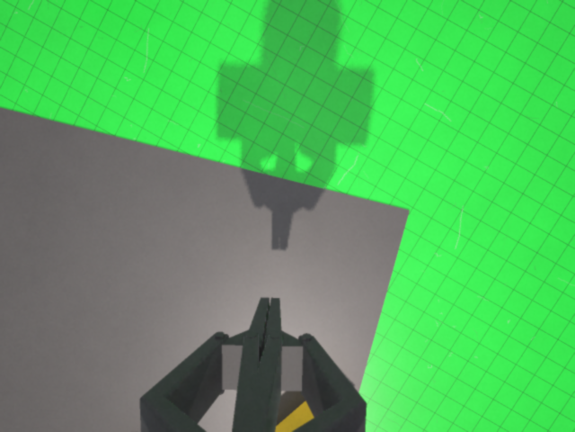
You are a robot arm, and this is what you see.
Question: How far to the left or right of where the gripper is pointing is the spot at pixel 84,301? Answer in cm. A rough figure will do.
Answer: Approximately 17 centimeters left.

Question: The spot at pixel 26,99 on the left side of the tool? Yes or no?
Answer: Yes.

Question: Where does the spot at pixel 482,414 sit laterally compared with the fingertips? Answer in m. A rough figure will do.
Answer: Roughly 0.18 meters right for the spot at pixel 482,414.

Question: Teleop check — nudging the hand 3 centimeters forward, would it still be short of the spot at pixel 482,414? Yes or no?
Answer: Yes.

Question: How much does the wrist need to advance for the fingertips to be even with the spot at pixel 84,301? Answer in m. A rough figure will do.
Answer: 0.06 meters.

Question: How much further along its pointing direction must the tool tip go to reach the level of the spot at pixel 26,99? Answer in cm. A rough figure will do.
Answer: The spot at pixel 26,99: 7 centimeters.

